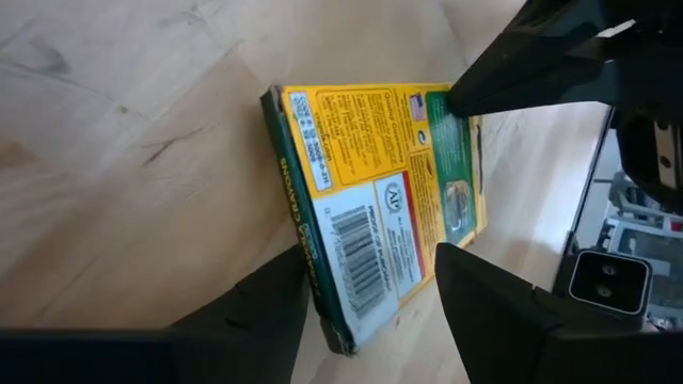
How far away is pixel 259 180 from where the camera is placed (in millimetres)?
96

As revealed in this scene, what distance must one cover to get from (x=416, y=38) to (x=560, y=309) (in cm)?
11.2

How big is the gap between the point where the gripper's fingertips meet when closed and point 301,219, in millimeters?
31

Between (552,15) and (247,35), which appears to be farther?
(552,15)

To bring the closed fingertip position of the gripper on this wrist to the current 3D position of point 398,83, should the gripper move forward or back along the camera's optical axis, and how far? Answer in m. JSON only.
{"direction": "forward", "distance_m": 0.022}

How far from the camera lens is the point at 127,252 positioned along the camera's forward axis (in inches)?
3.00

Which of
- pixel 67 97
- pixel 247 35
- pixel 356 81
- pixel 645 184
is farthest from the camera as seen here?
pixel 645 184

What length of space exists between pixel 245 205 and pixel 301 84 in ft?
0.13

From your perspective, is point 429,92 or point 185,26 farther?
point 429,92

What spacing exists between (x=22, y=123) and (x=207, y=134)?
34 mm

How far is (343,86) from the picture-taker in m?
0.11

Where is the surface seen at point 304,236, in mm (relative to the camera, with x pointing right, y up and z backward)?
(-11, -11, -93)

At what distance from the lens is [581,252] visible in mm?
268

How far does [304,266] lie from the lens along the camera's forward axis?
0.09m

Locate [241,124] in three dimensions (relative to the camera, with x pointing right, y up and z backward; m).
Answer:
(-0.027, 0.019, -0.092)

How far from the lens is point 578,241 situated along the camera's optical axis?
29.3 centimetres

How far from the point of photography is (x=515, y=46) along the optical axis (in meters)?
0.13

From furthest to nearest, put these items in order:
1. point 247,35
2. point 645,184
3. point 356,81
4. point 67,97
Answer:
point 645,184
point 356,81
point 247,35
point 67,97

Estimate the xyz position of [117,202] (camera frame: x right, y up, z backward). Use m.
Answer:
(-0.049, -0.001, -0.074)

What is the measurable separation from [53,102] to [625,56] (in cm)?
16.9

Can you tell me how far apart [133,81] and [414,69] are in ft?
0.33

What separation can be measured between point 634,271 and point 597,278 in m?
0.02

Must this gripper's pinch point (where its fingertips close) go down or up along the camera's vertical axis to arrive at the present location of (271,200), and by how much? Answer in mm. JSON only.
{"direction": "up", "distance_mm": 18}

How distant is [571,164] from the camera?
0.908 feet

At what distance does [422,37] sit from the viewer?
0.14 metres

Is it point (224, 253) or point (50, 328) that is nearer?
point (50, 328)

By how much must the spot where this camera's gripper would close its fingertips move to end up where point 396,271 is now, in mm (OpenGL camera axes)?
(7, -6, -3)
